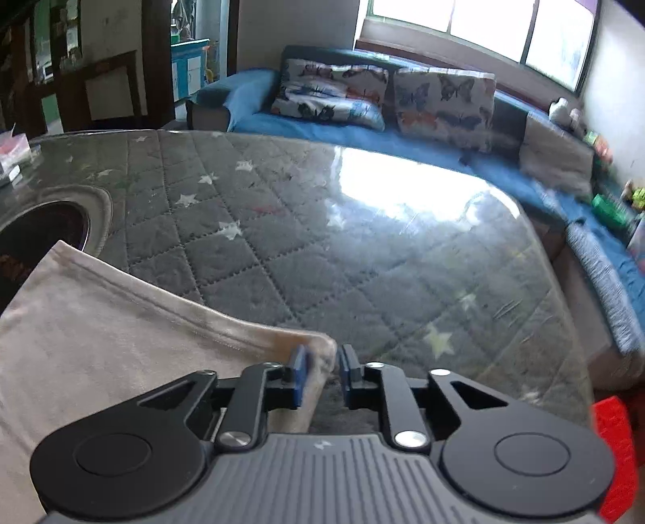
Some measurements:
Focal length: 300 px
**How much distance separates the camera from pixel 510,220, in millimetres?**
332 mm

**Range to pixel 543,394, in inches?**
6.9 in

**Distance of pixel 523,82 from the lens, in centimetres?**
162.8 cm

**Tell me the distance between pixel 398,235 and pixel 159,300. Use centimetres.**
21.5 cm

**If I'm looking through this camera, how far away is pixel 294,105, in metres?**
1.309 m

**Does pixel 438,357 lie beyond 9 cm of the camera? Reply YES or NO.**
YES

